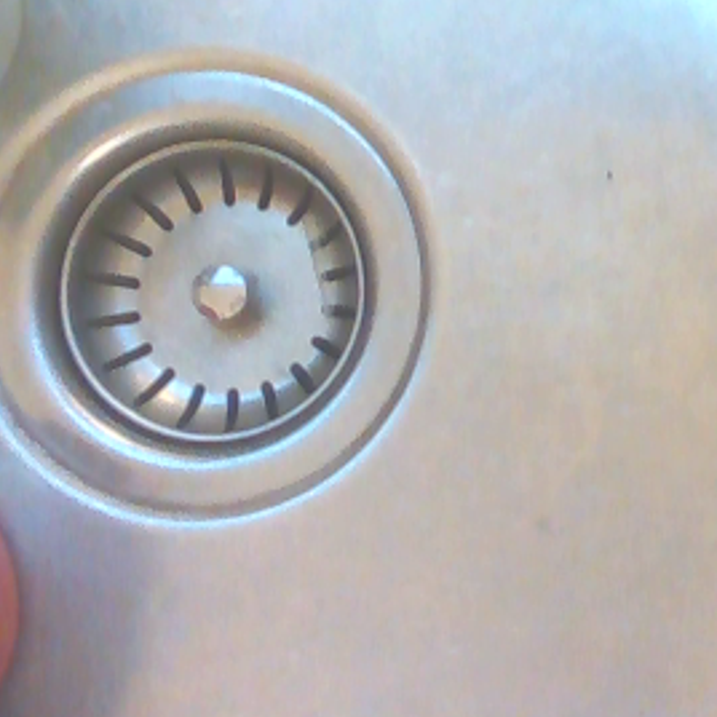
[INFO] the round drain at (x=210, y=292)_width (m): 0.076
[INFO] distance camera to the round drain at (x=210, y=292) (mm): 407
